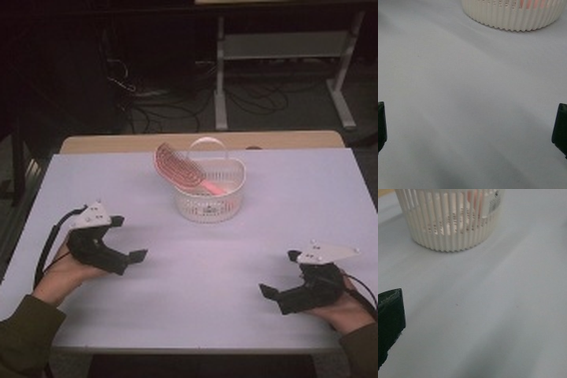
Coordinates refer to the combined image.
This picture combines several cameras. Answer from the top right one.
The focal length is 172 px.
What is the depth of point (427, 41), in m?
0.23
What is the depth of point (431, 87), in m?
0.17
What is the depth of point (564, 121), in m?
0.08
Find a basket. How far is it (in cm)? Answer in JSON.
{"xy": [515, 13], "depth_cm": 20.4}
